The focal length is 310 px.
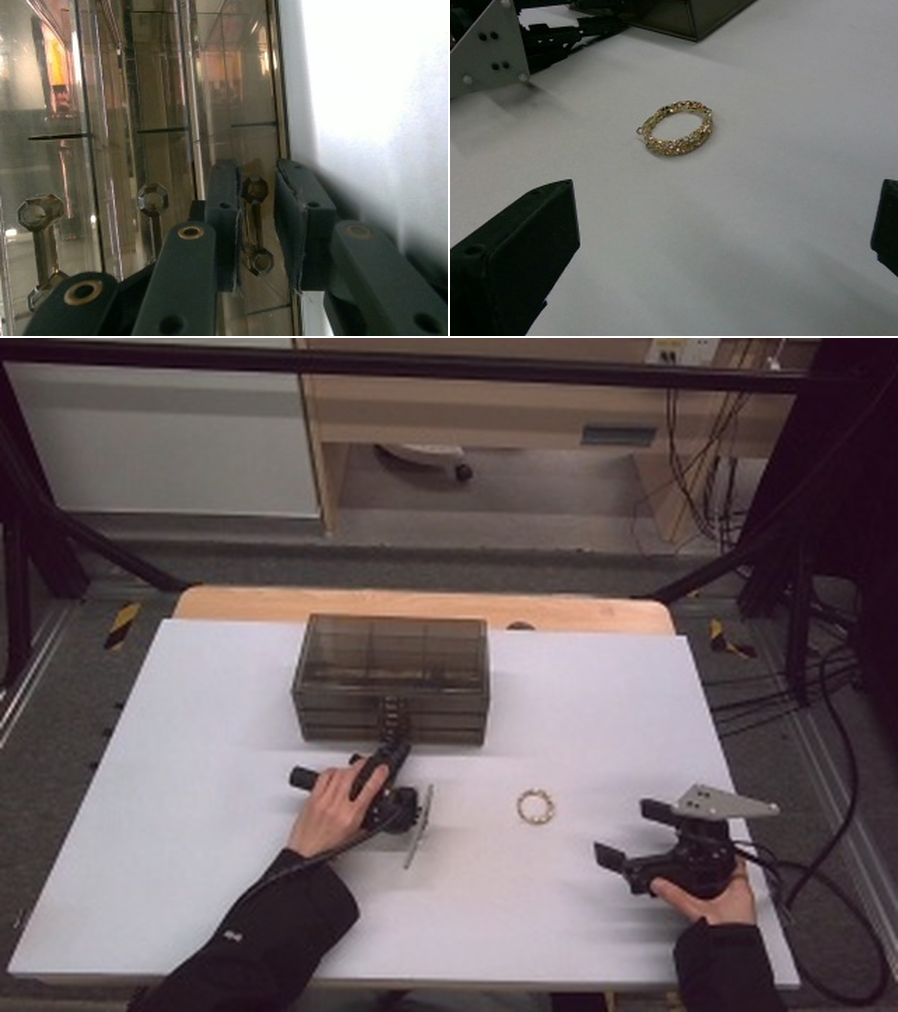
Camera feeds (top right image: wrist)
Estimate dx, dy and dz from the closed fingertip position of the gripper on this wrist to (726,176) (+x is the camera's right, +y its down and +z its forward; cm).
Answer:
(1.1, -0.2, 4.8)

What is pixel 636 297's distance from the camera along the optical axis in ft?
0.43

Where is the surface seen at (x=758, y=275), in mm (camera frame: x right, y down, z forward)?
(35, 44, 122)

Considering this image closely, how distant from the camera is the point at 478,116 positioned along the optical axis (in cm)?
27.1

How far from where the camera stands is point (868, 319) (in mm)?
102

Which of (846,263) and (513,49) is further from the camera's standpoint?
(513,49)

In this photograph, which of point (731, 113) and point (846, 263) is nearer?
point (846, 263)

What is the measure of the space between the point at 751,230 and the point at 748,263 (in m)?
0.02

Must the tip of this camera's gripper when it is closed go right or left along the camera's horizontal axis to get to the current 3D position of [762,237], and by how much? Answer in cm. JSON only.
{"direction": "right", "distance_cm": 2.2}

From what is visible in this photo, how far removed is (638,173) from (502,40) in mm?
161

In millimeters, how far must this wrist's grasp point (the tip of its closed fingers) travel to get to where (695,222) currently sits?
41

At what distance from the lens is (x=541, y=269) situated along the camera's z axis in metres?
0.07

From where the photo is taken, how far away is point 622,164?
18.5 cm

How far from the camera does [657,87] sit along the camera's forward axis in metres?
0.23

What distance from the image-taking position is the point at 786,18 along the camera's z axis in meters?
0.25

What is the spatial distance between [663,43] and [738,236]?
8.00 inches

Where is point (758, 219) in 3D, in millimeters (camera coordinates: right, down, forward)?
(39, 24, 138)

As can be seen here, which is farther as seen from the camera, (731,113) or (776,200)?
(731,113)

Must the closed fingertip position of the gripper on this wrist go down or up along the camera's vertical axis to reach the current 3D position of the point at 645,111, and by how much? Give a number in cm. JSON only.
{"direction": "up", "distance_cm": 4.6}

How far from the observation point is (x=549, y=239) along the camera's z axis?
0.08m

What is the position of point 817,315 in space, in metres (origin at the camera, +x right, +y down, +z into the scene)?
(0.052, 0.054, 0.107)

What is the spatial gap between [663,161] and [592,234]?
0.182ft

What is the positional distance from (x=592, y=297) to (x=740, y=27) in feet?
0.78

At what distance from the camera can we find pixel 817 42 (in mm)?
218

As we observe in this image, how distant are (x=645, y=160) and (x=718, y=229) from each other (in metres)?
0.07

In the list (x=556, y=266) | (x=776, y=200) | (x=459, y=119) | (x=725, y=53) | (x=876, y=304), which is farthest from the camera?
(x=459, y=119)

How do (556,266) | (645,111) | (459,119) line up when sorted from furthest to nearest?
(459,119) > (645,111) > (556,266)
